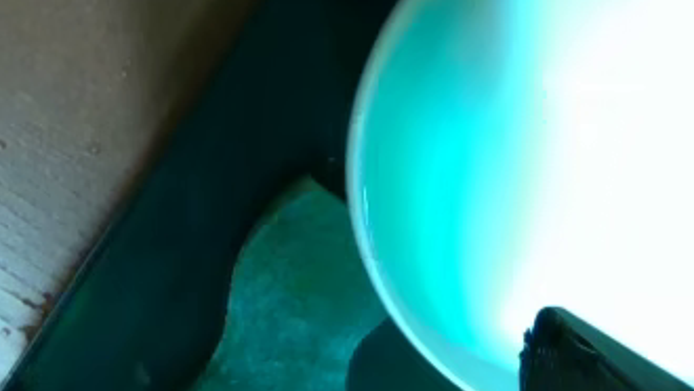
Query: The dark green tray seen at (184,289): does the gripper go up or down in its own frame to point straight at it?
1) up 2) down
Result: 2
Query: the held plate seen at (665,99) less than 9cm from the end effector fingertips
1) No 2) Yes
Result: 1
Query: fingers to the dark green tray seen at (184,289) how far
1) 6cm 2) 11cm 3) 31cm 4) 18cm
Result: 4
